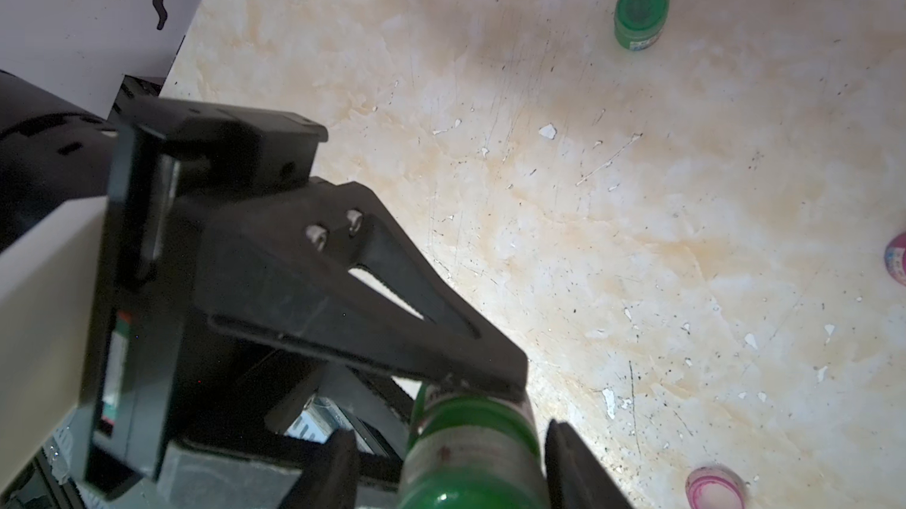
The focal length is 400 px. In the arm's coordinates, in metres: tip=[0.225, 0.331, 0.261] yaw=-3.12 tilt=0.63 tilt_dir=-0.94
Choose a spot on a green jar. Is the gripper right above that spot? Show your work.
Green jar: at (472, 470)
Going straight down, the gripper lands at: (450, 448)
Offset right in the picture ≈ 0.011 m
Offset up in the picture ≈ 0.006 m, after correcting for the viewing angle (in raw pixels, the point is below the landing spot)
Picture right, in the arm's axes = (cos(yaw), sin(yaw)) = (cos(-3.12), sin(-3.12)) = (-1.000, -0.022)
Picture up, in the arm's axes = (-sin(yaw), cos(yaw)) = (0.022, -1.000)
Move = offset right × picture right + offset up × picture up = 0.011 × (-1.000, -0.022) + 0.006 × (0.022, -1.000) = (-0.011, -0.006) m
Goal = tip + move = (0.225, 0.331) + (-0.011, -0.006) = (0.214, 0.325) m
Distance to move = √((-0.011)² + (-0.006)²) = 0.013 m
Lined up (within 0.02 m)? 0.013 < 0.02, so yes
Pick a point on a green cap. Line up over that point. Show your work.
Green cap: at (641, 5)
Going straight down, the gripper lands at: (450, 448)
Offset right in the picture ≈ 0.054 m
Offset up in the picture ≈ 0.196 m
Picture right, in the arm's axes = (cos(yaw), sin(yaw)) = (cos(-3.12), sin(-3.12)) = (-1.000, -0.022)
Picture up, in the arm's axes = (-sin(yaw), cos(yaw)) = (0.022, -1.000)
Move = offset right × picture right + offset up × picture up = 0.054 × (-1.000, -0.022) + 0.196 × (0.022, -1.000) = (-0.050, -0.197) m
Goal = tip + move = (0.225, 0.331) + (-0.050, -0.197) = (0.175, 0.134) m
Distance to move = √((-0.050)² + (-0.197)²) = 0.203 m
Lined up before moving (within 0.02 m)? 0.203 ≥ 0.02, so no
